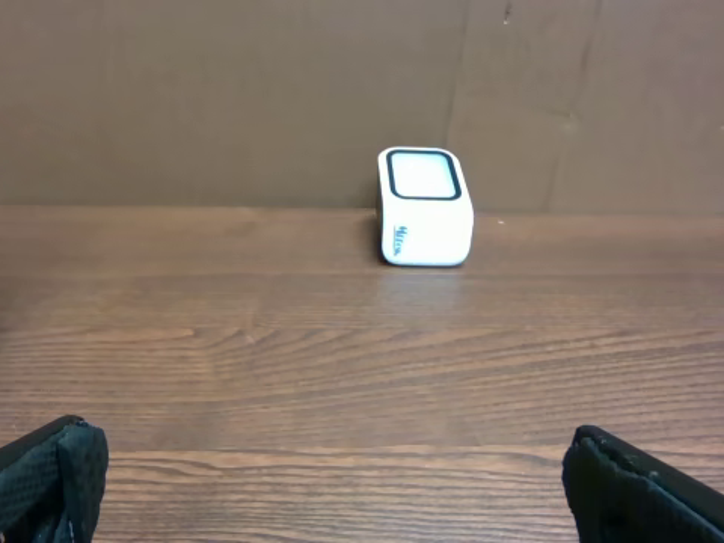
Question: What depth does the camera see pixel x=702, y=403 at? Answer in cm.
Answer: 36.2 centimetres

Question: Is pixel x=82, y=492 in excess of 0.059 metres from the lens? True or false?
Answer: true

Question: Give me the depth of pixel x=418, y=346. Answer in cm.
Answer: 39.6 centimetres

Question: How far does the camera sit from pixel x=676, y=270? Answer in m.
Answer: 0.537 metres

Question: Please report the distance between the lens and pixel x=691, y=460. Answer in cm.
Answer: 31.6 centimetres

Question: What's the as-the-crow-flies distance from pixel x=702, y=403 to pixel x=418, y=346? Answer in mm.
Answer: 203 millimetres

